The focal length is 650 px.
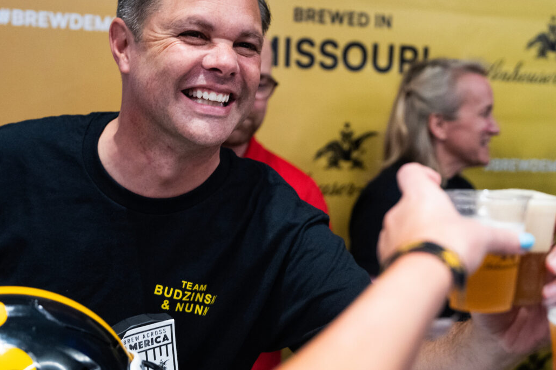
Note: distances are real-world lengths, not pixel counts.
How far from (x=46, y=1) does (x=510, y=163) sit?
245 cm

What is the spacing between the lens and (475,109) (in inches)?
118

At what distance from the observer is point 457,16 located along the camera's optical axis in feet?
10.9

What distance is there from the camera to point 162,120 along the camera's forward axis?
168 centimetres

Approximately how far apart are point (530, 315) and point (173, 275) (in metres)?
0.83

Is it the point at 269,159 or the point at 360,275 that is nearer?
the point at 360,275

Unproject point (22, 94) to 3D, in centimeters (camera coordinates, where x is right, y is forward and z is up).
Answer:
(-106, 273, 38)

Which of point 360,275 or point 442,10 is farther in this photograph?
point 442,10

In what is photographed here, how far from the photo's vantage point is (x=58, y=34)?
9.02ft

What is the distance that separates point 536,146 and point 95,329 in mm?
3004

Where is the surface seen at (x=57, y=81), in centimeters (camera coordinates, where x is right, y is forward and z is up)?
(-93, 277, 44)

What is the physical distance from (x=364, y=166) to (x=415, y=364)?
190 centimetres

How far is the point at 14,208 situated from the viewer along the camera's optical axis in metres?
1.65

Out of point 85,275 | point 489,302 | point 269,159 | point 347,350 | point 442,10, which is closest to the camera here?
point 347,350

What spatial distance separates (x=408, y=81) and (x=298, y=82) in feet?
1.75

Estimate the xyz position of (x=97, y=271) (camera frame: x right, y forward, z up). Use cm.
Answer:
(-44, 160, -21)

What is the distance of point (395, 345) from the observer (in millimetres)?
761

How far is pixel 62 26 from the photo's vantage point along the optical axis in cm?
275

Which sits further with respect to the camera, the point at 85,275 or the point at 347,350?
the point at 85,275

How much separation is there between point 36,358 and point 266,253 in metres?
0.73

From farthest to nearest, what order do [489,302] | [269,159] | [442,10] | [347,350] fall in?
[442,10] → [269,159] → [489,302] → [347,350]

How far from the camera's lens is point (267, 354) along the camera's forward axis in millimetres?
2229

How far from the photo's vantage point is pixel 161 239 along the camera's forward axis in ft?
5.36
